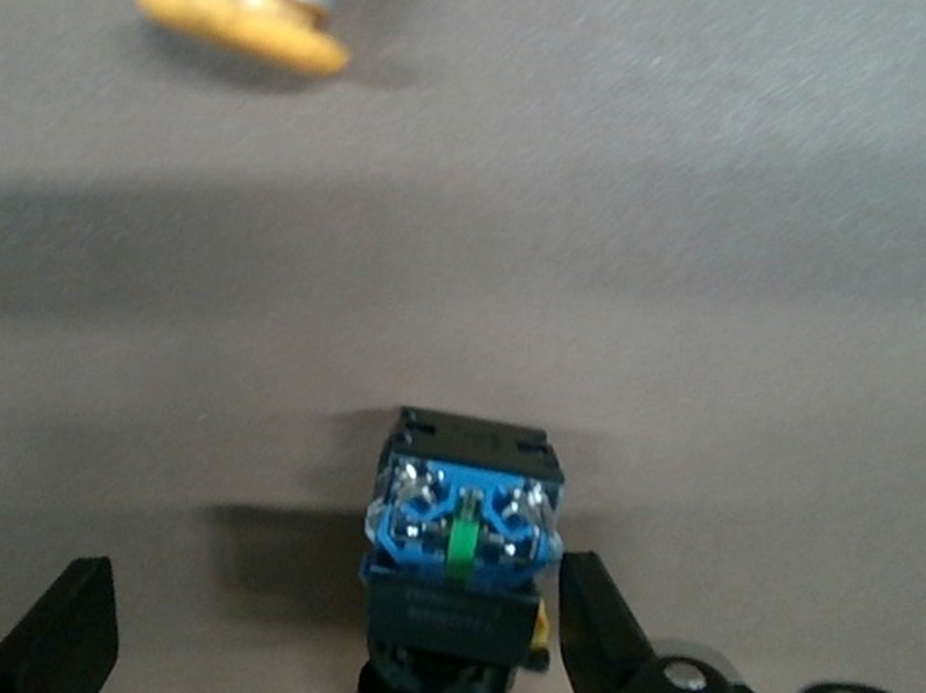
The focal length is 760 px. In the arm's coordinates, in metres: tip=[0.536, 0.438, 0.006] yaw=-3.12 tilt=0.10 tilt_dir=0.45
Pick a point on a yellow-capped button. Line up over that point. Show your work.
Yellow-capped button: pixel (458, 576)
Where the gripper would land: (342, 551)
Offset right in the image: about 0.025 m
Offset up in the image: about 0.009 m (measured parallel to the ground, though from here the point appears below the landing spot)
Image right, in the arm's axes = (cos(yaw), sin(yaw)) = (cos(-3.12), sin(-3.12)) = (-1.000, -0.022)
Image up, in the arm's axes = (-sin(yaw), cos(yaw)) = (0.022, -1.000)
Move = offset right * image right + offset up * image up = 0.025 * (-1.000, -0.022) + 0.009 * (0.022, -1.000) = (-0.025, -0.010) m
Target = tip + move = (0.536, 0.438) + (-0.025, -0.010) = (0.511, 0.428) m
Length of the move = sqrt((-0.025)^2 + (-0.010)^2) = 0.027 m
Lined up before the move (within 0.02 m)? 0.027 >= 0.02, so no
